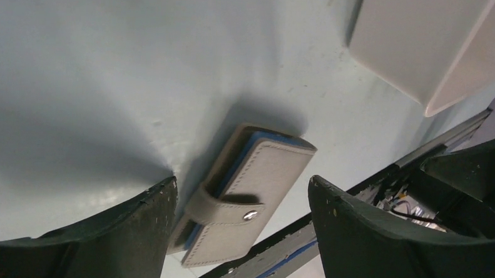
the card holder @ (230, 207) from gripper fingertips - 2.2 centimeters
